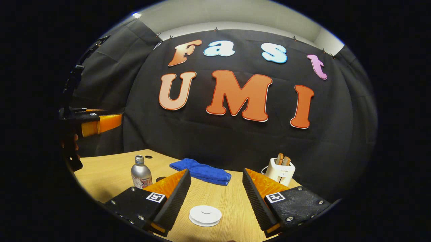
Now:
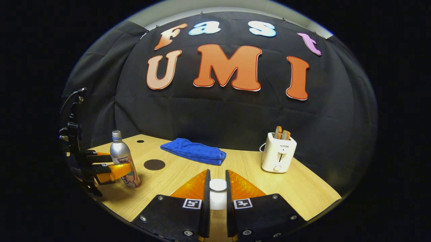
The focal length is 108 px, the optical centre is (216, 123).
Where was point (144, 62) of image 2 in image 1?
[158, 77]
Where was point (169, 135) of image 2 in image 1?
[176, 153]
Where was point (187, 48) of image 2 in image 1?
[202, 70]
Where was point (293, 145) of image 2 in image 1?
[292, 169]
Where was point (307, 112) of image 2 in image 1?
[307, 139]
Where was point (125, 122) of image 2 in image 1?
[133, 135]
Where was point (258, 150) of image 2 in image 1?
[260, 172]
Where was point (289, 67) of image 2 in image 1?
[295, 97]
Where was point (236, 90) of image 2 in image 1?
[245, 120]
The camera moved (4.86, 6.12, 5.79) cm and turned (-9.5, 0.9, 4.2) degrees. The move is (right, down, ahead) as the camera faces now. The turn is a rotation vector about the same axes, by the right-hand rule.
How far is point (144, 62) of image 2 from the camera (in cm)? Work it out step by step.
In image 1: (158, 77)
Lens distortion: too large to triangulate
Depth ≈ 60.8 cm
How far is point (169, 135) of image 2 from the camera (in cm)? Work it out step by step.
In image 1: (176, 153)
Lens distortion: too large to triangulate
Depth ≈ 71.0 cm
